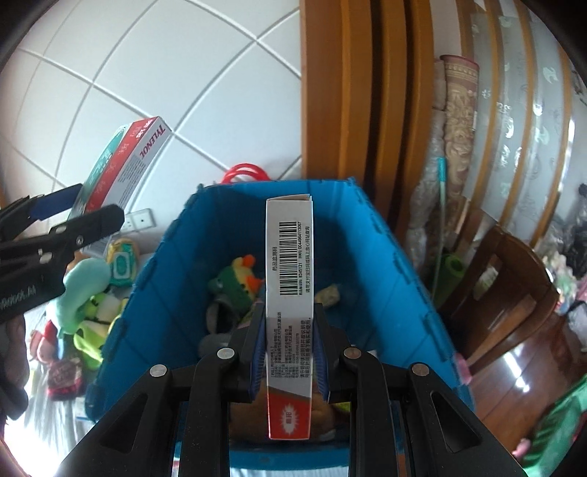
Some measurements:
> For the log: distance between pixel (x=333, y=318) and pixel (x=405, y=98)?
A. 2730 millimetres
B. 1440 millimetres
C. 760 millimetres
C
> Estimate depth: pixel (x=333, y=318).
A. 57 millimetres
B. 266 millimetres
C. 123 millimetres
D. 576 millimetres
D
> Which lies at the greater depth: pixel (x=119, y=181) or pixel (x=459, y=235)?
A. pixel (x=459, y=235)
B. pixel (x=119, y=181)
A
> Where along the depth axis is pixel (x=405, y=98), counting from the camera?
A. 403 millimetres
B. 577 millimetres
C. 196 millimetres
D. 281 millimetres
B
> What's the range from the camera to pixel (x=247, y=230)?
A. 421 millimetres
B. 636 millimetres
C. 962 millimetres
B
